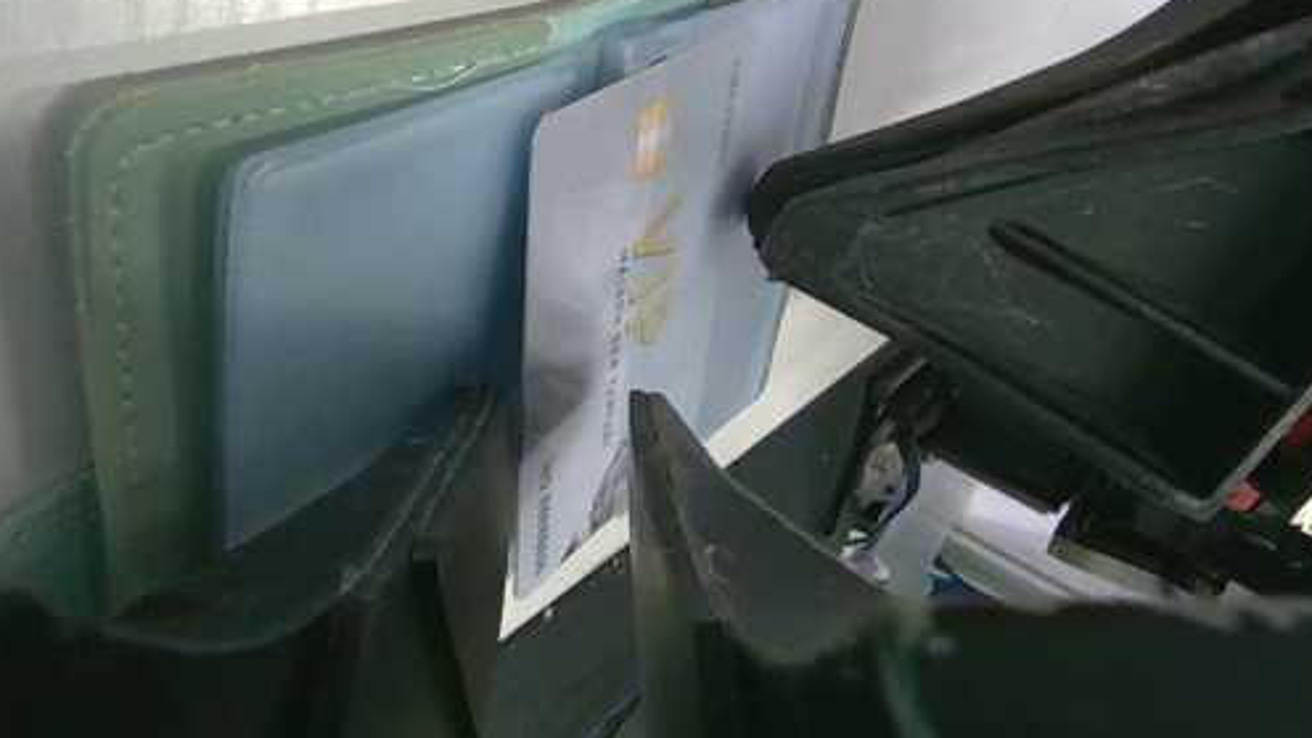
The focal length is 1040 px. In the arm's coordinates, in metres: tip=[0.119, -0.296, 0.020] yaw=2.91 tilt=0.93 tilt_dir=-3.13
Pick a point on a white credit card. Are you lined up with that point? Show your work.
White credit card: at (649, 297)
Where the gripper would land, going straight down: (537, 386)
Offset right in the image ≈ 0.028 m
Offset up in the image ≈ -0.003 m
Image right, in the arm's axes = (cos(yaw), sin(yaw)) = (cos(2.91), sin(2.91)) = (-0.973, 0.230)
Image up, in the arm's axes = (-sin(yaw), cos(yaw)) = (-0.230, -0.973)
Move = offset right * image right + offset up * image up = 0.028 * (-0.973, 0.230) + (-0.003) * (-0.230, -0.973) = (-0.027, 0.009) m
Goal = tip + move = (0.119, -0.296) + (-0.027, 0.009) = (0.092, -0.287) m
Distance to move = sqrt((-0.027)^2 + 0.009^2) = 0.028 m
Lined up (within 0.02 m)? 0.028 >= 0.02, so no
